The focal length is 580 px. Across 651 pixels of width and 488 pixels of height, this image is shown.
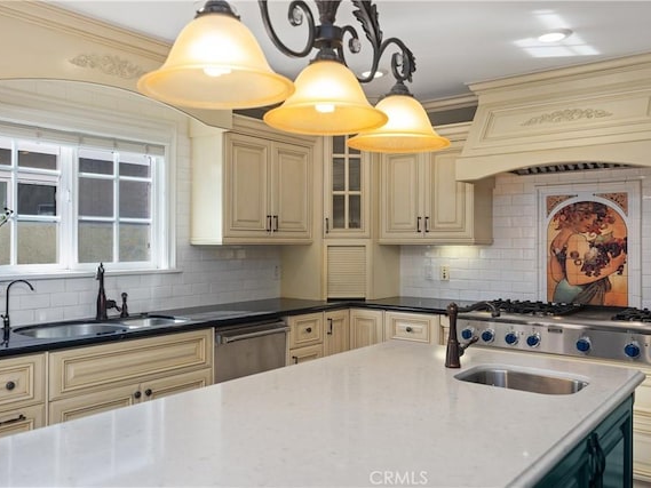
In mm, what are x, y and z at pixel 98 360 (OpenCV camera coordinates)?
(-1101, 567, 2827)

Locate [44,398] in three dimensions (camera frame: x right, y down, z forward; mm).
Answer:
(-1266, 694, 2614)

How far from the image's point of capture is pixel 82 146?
140 inches

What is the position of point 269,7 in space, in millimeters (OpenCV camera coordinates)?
(-271, -1144, 2815)

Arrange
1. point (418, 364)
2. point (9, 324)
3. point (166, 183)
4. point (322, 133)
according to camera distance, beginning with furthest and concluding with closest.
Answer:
point (166, 183) > point (9, 324) > point (418, 364) > point (322, 133)

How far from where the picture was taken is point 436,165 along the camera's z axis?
4436 millimetres

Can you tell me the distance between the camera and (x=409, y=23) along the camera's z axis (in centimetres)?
306

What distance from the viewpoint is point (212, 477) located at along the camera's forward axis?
48.4 inches

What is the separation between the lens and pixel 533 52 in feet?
11.4

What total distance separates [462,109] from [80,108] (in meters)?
2.72

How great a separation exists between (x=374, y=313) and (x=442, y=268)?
0.78 m

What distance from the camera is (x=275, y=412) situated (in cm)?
168

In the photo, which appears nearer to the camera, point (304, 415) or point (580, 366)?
point (304, 415)

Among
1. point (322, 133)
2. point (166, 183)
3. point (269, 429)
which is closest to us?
point (269, 429)

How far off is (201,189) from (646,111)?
2.84 m

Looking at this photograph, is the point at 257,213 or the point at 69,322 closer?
the point at 69,322

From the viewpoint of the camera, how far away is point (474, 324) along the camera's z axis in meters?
3.83

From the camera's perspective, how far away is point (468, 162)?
405 centimetres

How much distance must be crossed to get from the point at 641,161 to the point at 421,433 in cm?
262

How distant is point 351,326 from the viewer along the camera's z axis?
4.44m

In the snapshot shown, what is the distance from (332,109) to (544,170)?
2.85 metres

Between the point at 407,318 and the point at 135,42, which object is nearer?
the point at 135,42

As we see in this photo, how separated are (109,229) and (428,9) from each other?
2.36 metres
